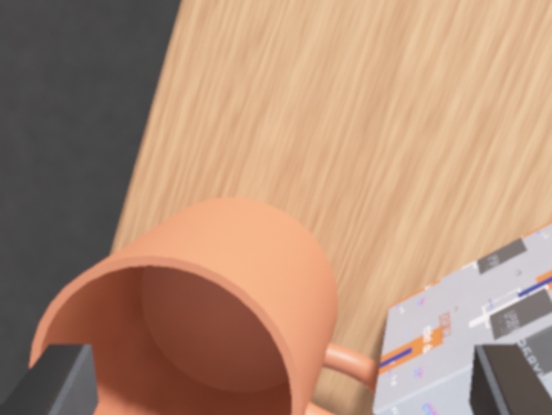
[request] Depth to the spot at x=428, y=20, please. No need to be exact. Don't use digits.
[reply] Twenty-seven centimetres
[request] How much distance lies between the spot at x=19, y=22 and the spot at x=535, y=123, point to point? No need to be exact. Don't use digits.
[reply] Forty-eight centimetres
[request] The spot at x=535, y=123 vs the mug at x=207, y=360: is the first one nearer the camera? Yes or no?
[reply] Yes
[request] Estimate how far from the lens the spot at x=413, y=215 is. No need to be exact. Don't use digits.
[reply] Twenty-nine centimetres
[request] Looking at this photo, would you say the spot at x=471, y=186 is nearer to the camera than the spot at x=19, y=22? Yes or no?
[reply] Yes
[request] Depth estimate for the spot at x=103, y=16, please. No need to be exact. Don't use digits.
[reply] Seventy-five centimetres
